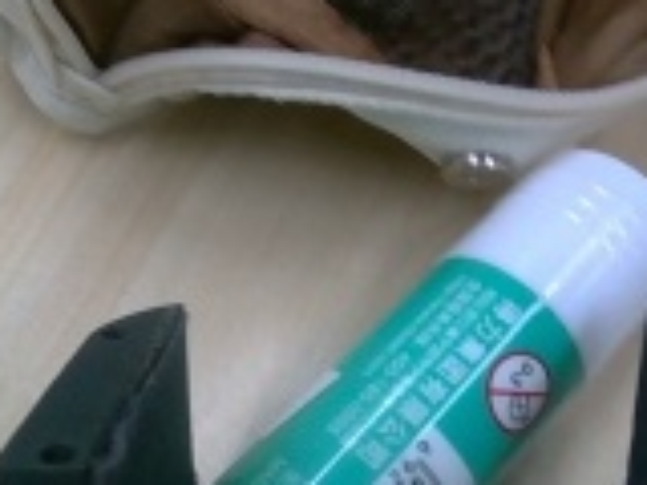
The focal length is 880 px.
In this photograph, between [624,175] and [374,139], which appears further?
[374,139]

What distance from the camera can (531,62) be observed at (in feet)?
0.493

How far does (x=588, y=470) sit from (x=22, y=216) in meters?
0.100

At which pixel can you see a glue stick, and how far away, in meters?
(422, 438), 0.094 meters

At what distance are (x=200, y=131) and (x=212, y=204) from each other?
0.055ft

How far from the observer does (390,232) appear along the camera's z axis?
0.485 ft

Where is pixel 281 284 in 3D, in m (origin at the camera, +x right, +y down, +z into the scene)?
(-0.007, 0.007, 0.142)

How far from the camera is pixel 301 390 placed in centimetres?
13.1

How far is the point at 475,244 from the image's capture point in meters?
0.125

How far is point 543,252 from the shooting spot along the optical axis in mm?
120

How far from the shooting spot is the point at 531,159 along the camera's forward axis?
131 millimetres

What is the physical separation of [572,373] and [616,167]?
0.039 m

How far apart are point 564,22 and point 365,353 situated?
9.2 cm

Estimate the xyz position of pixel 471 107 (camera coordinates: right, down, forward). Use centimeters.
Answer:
(2.0, -1.8, 11.8)

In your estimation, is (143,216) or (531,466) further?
(143,216)

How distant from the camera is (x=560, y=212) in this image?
0.124 metres

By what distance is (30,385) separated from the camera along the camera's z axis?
0.432 ft
